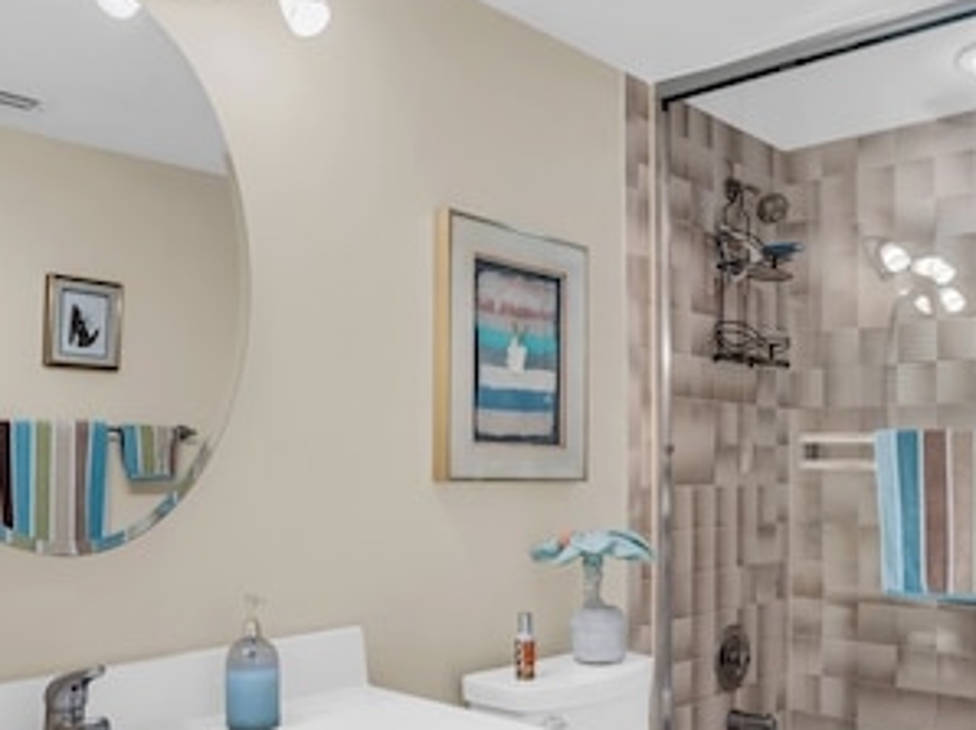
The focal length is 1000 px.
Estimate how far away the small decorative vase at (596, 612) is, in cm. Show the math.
Edge pixels: (599, 557), (599, 666)
Actual span ≈ 24.2 cm
Span in pixels = 666 − 557 = 109 px
Distance = focal length × actual span ÷ span in pixels = 1000 × 24.2 ÷ 109 = 222.0 cm
